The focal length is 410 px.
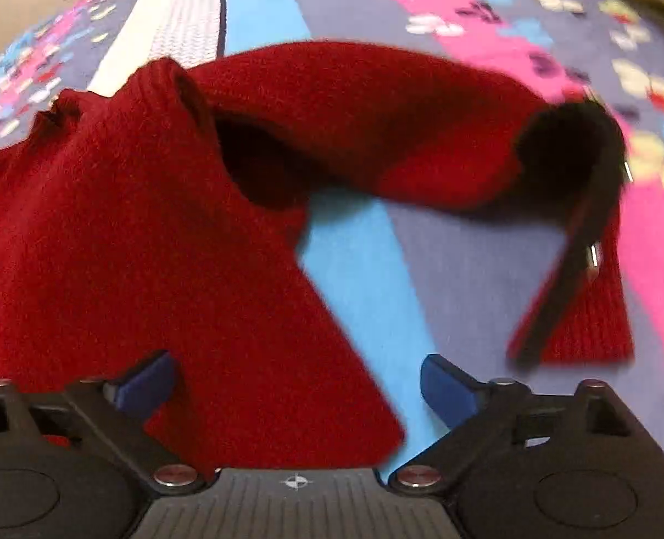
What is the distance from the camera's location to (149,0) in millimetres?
663

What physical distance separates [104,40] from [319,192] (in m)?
0.61

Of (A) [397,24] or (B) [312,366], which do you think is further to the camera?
(A) [397,24]

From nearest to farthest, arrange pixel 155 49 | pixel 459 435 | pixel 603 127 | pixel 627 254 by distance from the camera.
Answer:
pixel 459 435 → pixel 603 127 → pixel 627 254 → pixel 155 49

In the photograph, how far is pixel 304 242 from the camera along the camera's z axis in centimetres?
23.3

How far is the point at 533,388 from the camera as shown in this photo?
0.17 metres

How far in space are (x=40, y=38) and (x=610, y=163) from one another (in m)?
1.24

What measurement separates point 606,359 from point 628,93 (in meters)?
0.28

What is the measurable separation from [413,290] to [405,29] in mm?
323

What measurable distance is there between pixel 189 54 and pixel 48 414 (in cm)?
47.5

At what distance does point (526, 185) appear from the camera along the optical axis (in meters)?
0.22

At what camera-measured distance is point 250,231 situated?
16.4 centimetres

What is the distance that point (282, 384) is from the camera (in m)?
0.16

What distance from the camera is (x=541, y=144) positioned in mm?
186

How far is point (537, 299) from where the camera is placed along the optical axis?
0.18m

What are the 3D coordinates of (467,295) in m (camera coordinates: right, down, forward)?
(0.069, 0.013, 0.200)

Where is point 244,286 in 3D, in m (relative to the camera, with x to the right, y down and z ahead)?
(-0.034, 0.007, 0.161)

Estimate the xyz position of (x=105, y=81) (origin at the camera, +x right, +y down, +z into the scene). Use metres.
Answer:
(-0.296, -0.250, 0.444)

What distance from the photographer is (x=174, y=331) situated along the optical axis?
0.16 m

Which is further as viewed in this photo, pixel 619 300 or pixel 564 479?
pixel 619 300

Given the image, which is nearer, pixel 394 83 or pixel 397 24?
pixel 394 83

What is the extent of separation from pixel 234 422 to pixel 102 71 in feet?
1.79

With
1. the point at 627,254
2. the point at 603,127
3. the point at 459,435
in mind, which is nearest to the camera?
the point at 459,435
